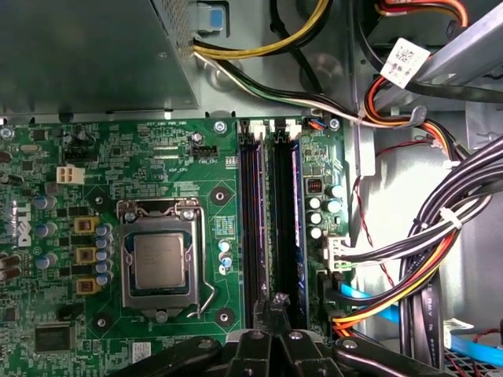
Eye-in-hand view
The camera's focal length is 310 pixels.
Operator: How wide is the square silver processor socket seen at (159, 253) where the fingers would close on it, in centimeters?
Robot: 2.9 cm
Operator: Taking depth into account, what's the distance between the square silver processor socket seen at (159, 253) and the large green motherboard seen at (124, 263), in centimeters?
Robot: 2.2 cm
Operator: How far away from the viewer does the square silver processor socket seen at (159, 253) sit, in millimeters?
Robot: 187 mm
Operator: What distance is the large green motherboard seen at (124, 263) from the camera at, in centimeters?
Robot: 18.6 cm
